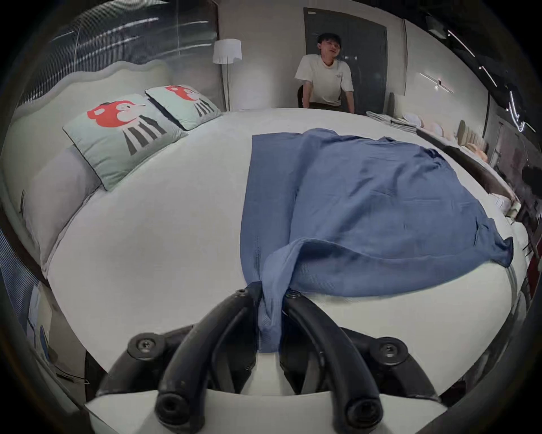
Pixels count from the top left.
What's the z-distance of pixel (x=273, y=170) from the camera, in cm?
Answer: 26.6 centimetres
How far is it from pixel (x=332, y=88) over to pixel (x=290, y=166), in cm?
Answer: 136.5 centimetres
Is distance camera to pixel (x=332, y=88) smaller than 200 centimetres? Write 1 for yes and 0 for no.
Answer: 1
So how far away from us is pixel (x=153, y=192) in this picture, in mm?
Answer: 257 millimetres
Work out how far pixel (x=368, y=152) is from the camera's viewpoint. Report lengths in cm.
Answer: 30.6 centimetres
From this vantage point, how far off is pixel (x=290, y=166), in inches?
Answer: 10.5 inches
